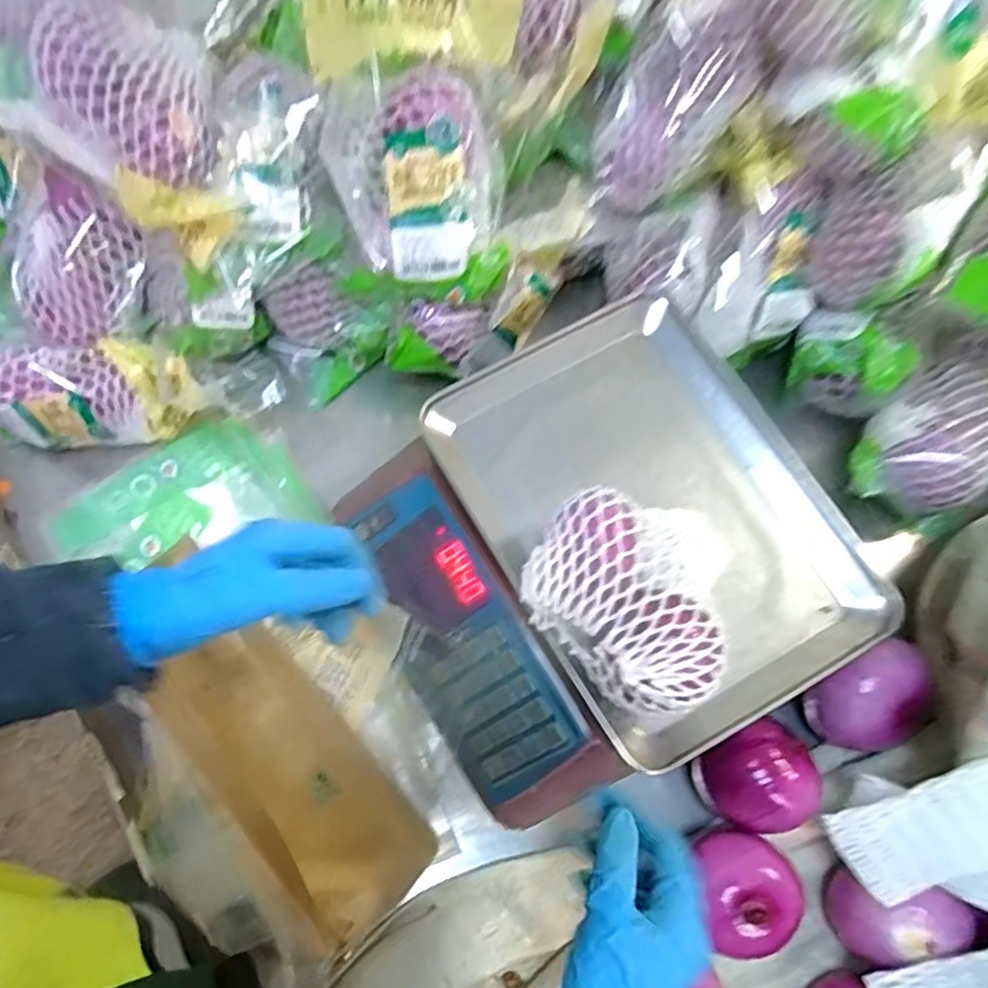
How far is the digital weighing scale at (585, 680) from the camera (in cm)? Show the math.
Edge pixels: (404, 670), (791, 446)
Real size: about 36.3 cm
Size in pixels = sqrt((791 - 404)^2 + (670 - 446)^2) = 447 px
Focal length: about 660 px
Depth = focal length * real size / size in pixels = 660 * 36.3 / 447 = 53.6 cm
